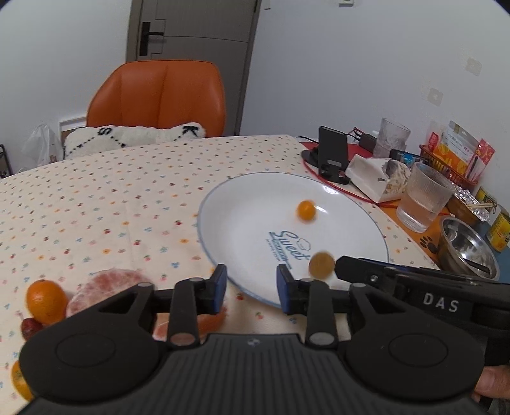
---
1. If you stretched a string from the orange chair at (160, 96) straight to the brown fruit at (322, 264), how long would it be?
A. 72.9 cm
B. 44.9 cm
A. 72.9 cm
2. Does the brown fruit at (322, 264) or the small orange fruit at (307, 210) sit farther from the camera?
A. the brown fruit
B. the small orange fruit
B. the small orange fruit
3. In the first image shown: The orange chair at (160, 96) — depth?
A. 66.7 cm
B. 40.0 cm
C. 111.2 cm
A. 66.7 cm
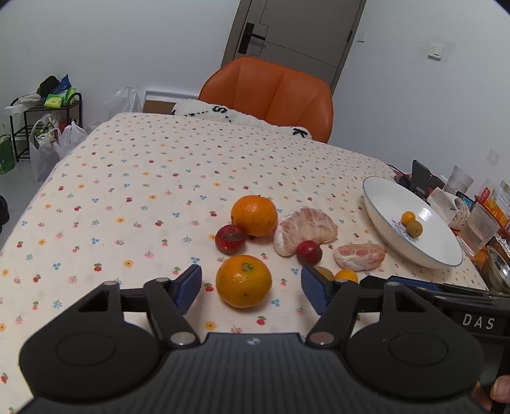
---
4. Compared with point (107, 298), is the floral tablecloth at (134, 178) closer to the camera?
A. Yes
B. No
B. No
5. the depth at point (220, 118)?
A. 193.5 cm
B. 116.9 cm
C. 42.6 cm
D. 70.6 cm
D. 70.6 cm
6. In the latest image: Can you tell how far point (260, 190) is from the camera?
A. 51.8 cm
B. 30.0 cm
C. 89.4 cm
B. 30.0 cm
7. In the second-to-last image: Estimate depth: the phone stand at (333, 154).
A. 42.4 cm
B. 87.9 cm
A. 42.4 cm
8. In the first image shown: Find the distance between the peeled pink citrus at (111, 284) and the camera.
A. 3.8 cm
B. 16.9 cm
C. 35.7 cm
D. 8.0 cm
B. 16.9 cm
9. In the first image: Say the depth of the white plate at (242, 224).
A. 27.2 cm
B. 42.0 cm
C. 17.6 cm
A. 27.2 cm
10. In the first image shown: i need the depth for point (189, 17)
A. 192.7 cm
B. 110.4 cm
B. 110.4 cm
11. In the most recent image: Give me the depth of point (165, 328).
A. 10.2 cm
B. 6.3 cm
B. 6.3 cm
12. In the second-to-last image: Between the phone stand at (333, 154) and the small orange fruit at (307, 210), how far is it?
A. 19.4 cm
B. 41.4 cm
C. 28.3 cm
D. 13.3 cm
A. 19.4 cm
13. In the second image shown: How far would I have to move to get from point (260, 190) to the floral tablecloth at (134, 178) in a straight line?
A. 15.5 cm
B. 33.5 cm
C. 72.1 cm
A. 15.5 cm
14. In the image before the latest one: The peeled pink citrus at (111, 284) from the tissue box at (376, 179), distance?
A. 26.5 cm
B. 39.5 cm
B. 39.5 cm
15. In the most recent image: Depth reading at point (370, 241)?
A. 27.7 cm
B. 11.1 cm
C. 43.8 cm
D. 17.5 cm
A. 27.7 cm
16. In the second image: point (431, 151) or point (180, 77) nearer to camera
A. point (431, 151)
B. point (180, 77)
A. point (431, 151)
